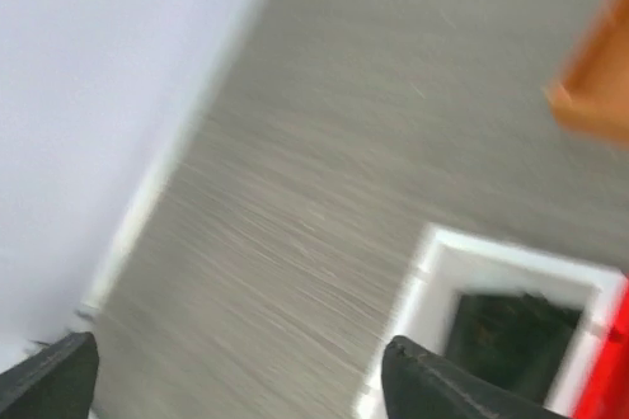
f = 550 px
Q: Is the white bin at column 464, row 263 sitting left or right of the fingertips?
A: Right.
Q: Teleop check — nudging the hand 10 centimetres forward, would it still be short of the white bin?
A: Yes.
